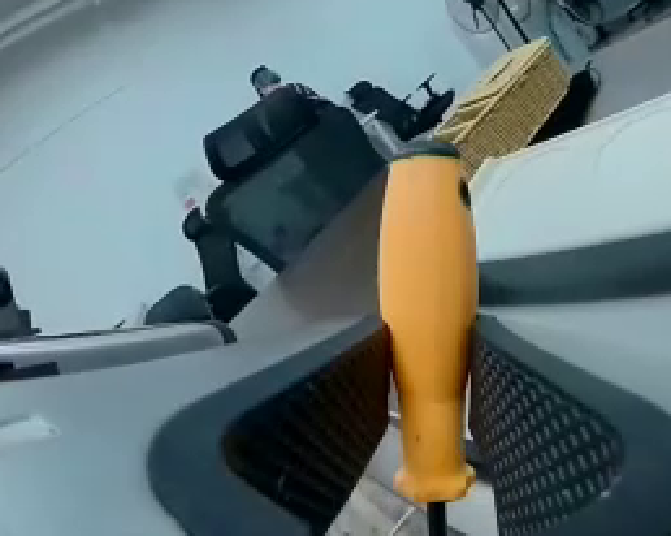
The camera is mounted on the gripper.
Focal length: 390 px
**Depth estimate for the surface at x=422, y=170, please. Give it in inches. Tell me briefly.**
4.2 inches or so.

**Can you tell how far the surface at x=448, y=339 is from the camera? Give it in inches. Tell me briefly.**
Roughly 4.3 inches.

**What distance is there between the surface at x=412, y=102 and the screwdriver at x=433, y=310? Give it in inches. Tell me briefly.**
Roughly 145.8 inches.

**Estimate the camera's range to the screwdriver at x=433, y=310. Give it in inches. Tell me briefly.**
Depth: 4.3 inches.

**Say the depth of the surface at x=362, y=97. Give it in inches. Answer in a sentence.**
The camera is 127.7 inches from the surface at x=362, y=97.

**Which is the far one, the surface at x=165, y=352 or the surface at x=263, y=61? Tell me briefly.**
Farther: the surface at x=263, y=61

